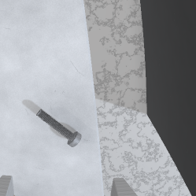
Determine the distance from point x=157, y=14 to the bolt at x=60, y=127. In centimetres, please.
69.5 centimetres.
Determine the distance from point x=34, y=20 to point x=85, y=61. In centimetres, please.
5.7 centimetres.
Determine the distance from point x=175, y=13 to point x=170, y=36. In centimetres, please.
9.1 centimetres.
